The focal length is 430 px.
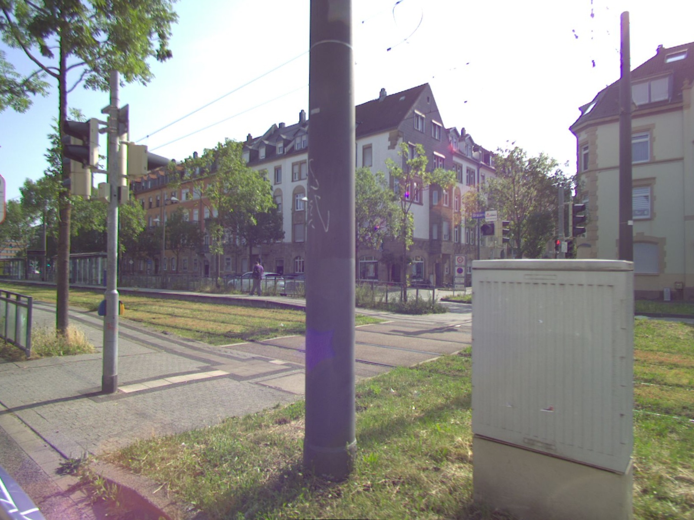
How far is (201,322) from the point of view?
530 inches

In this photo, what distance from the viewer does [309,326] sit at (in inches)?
463

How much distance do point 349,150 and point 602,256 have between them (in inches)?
58.7

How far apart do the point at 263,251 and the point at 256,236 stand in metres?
14.2

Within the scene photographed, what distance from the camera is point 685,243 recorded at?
2711cm

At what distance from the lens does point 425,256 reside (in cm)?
4459

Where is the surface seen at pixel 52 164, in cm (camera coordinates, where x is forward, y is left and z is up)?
(750, 519, 163)

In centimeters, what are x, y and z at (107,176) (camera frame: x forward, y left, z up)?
(512, 287, 97)

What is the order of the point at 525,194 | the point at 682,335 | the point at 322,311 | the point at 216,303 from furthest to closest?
1. the point at 525,194
2. the point at 216,303
3. the point at 322,311
4. the point at 682,335

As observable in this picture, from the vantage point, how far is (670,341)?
9397 millimetres

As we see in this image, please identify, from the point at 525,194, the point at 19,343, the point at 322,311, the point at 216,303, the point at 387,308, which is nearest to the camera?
the point at 19,343

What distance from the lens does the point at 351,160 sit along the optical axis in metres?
2.69

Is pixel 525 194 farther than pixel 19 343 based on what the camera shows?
Yes

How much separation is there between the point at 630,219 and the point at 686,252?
66.7ft

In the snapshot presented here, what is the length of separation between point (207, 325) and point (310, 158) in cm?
1051

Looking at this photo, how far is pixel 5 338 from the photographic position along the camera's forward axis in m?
7.53

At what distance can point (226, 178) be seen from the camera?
2147 cm

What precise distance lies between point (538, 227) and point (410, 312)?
11.1m

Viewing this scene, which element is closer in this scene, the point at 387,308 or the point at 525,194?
the point at 387,308

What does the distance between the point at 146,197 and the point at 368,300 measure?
69.6 m

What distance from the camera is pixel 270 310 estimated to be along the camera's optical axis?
55.6 feet

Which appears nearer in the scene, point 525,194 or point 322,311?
point 322,311

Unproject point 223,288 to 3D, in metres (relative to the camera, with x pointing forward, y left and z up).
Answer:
(23.68, 6.80, -1.51)
